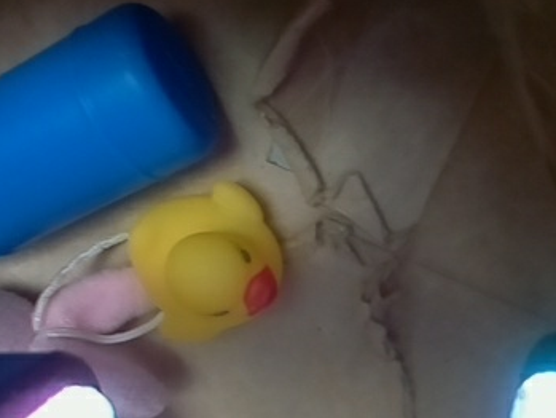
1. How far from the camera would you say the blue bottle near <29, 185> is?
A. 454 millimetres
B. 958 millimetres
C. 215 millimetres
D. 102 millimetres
D
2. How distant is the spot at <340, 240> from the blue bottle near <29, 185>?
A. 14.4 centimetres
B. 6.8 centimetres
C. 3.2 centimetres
B
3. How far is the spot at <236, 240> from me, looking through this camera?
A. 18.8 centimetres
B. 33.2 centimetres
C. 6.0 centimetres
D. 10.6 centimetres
D
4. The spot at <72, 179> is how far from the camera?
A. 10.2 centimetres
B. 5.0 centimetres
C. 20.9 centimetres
A
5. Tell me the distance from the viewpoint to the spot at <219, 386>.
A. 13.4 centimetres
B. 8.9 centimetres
A
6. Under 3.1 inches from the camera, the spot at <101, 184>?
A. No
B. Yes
A
